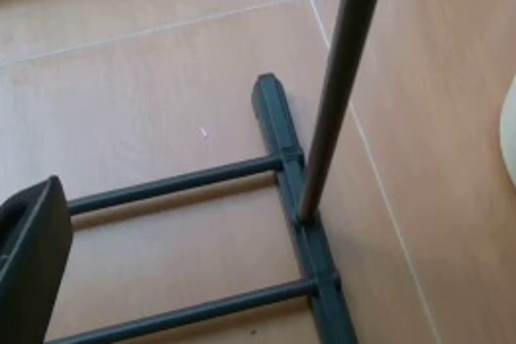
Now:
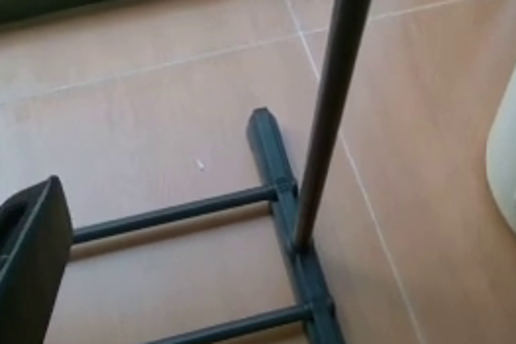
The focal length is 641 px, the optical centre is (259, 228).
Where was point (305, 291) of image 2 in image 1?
[310, 265]
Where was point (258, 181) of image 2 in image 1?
[263, 151]
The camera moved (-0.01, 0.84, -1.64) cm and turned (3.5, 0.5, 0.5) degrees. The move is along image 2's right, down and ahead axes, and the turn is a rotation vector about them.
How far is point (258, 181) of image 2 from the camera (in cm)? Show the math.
In image 1: (263, 151)
Lens distortion: small
Corrected for the turn = (263, 151) rotated by (-3.5, -0.5, -0.5) degrees = (257, 190)
Disparity in y = 190 - 181 = 9 px, too small to triangulate
Estimated depth ≈ 57.3 cm
